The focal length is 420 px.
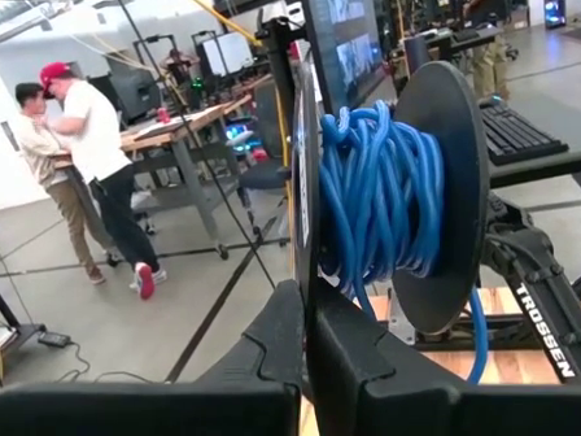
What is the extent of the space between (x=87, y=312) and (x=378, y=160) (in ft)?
10.305

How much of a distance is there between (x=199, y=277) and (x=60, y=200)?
51.95 inches

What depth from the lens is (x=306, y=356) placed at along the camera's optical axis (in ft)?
0.295

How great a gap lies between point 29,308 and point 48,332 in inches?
26.20

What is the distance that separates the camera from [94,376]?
7.118 ft

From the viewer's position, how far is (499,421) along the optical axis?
35mm

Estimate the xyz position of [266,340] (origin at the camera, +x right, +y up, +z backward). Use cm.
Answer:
(-0.4, -2.0, -6.9)

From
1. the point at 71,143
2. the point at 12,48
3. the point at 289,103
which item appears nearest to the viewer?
the point at 289,103

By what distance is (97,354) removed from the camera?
7.655 feet

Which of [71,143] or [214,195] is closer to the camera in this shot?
[71,143]

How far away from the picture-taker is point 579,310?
0.400m

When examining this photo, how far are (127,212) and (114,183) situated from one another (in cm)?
22.6

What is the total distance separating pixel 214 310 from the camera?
243.4 centimetres

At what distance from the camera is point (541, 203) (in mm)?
2570

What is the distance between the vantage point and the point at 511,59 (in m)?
4.950

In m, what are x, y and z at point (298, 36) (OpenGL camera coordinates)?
(0.018, 0.427, -1.001)

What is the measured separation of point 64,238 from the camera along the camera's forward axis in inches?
165.84

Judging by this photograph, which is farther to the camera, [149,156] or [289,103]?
[149,156]

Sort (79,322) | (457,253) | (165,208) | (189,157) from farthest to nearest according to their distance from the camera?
(165,208) > (189,157) > (79,322) > (457,253)

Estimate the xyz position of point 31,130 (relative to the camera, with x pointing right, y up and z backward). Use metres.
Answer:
(-1.883, 0.638, -2.942)

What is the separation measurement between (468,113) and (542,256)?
0.383 metres

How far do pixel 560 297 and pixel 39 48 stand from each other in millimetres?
5811

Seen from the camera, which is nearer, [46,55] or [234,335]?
[234,335]
